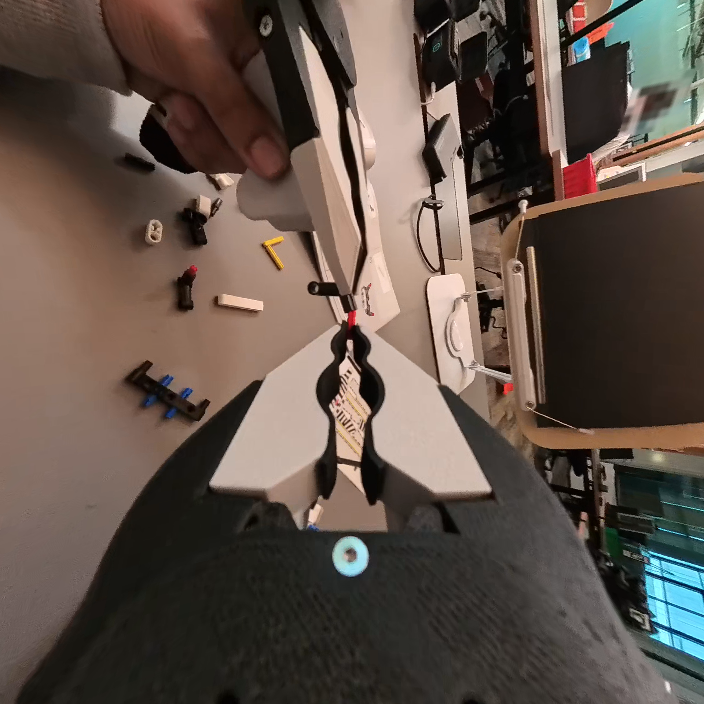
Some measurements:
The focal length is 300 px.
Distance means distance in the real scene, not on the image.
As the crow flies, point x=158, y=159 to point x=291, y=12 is 12.0 cm.
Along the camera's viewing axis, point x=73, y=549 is 17.0 cm out.
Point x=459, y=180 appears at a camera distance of 62.3 cm.
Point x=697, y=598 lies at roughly 467.6 cm from the camera.
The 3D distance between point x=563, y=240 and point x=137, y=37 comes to 44.2 cm.
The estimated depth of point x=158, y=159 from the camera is 18.1 cm.
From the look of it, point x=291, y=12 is 10.9 cm from the camera.
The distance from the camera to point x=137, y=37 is 12.6 cm.
